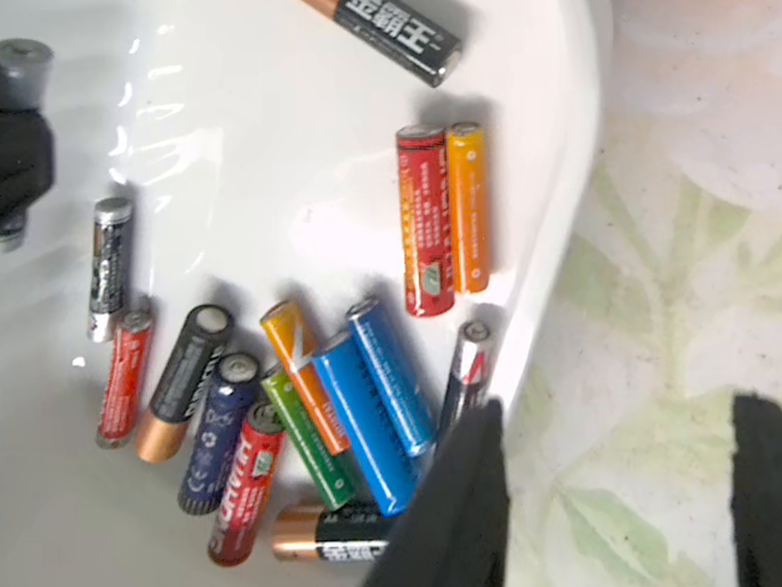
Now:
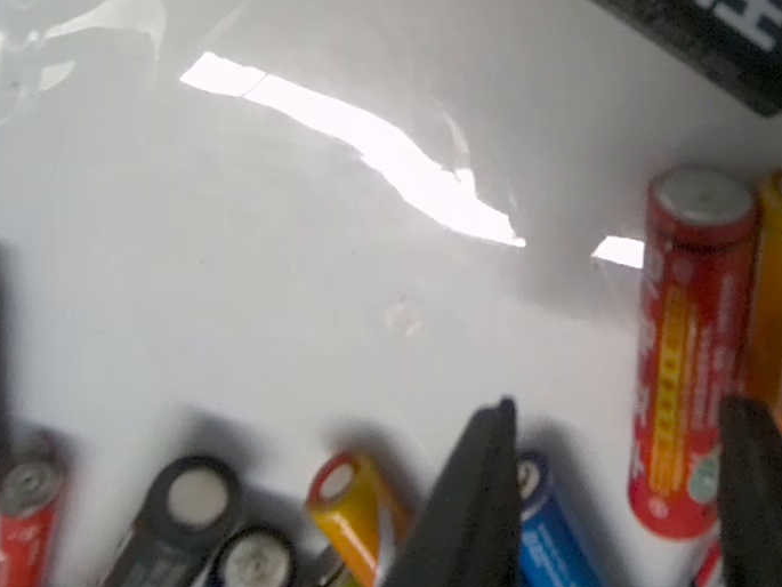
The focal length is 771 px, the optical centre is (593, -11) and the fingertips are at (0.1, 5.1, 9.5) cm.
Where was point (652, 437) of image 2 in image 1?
[407, 259]
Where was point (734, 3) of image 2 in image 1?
[406, 35]
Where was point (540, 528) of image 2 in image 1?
[366, 324]
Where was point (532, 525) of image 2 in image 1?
[361, 322]
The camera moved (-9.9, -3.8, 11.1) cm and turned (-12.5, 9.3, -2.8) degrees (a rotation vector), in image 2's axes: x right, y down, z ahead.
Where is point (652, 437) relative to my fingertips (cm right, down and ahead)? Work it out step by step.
In image 1: (407, 259)
Lens distortion: small
With the camera's turn undone = (407, 259) rotated by (12.5, -9.3, 2.8) degrees = (272, 78)
Parallax in x = 272 - 652 = -380 px
Pixels from centre = 272 - 593 = -321 px
Depth = (focal length * move right - pixels from centre * move ahead) / parallax = (771 * (-9.9) - (-321) * 11.1) / (-380) = (-7632.9 - (-3563.1)) / (-380) = -4069.8 / (-380) = 10.7 cm
Right of the camera: about 0.8 cm
Down from the camera: about 5.8 cm
From the fingertips = (right, down, depth) - fingertips = (0.8, 5.8, 10.7) - (0.1, 5.1, 9.5) = (0.7, 0.7, 1.2) cm
Is that point where the fingertips would close? maybe
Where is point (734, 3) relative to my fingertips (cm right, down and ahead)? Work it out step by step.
In image 1: (406, 35)
Lens distortion: small
With the camera's turn undone = (406, 35) rotated by (12.5, -9.3, 2.8) degrees = (265, -150)
Parallax in x = 265 - 734 = -469 px
Pixels from centre = 265 - 593 = -328 px
Depth = (focal length * move right - pixels from centre * move ahead) / parallax = (771 * (-9.9) - (-328) * 11.1) / (-469) = (-7632.9 - (-3640.8)) / (-469) = -3992.1 / (-469) = 8.5 cm
Right of the camera = (x - centre x) * depth / focal length = (734 - 593) * 8.5 / 771 = 1.6 cm
Down from the camera = (y - centre y) * depth / focal length = (3 - (-11)) * 8.5 / 771 = 0.2 cm
From the fingertips = (right, down, depth) - fingertips = (1.6, 0.2, 8.5) - (0.1, 5.1, 9.5) = (1.5, -4.9, -1.0) cm
Is that point where the fingertips would close? no
